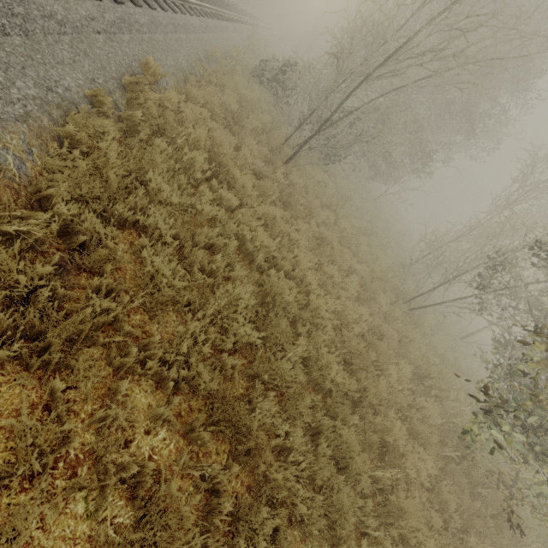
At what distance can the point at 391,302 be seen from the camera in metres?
11.4

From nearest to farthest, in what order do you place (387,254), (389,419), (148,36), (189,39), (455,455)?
1. (389,419)
2. (455,455)
3. (148,36)
4. (189,39)
5. (387,254)

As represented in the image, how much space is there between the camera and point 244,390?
379 centimetres

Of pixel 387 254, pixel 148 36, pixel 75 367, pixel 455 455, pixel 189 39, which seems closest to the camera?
pixel 75 367

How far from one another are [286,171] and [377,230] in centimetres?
987

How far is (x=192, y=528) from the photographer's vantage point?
197cm

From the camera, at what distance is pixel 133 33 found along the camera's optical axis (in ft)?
20.1

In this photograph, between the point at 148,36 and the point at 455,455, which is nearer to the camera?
the point at 455,455

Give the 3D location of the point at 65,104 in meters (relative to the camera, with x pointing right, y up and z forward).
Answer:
(-2.72, 2.22, 3.58)

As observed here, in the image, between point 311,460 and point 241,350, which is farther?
point 241,350

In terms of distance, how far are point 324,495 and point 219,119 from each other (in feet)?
28.9

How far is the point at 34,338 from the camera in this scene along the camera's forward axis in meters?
2.42

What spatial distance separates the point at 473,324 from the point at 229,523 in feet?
106

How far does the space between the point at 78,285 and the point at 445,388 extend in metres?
9.56

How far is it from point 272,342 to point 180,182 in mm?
3241

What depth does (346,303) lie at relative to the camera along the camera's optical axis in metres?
6.66

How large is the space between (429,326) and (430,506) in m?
8.98

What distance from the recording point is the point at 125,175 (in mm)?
4156

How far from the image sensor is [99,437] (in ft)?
7.52

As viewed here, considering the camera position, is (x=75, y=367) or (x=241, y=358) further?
(x=241, y=358)

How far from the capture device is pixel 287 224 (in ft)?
23.1

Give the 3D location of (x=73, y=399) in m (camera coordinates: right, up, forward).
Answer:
(-1.77, -1.11, 2.42)

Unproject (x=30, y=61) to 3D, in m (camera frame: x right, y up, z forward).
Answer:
(-3.07, 2.68, 3.46)
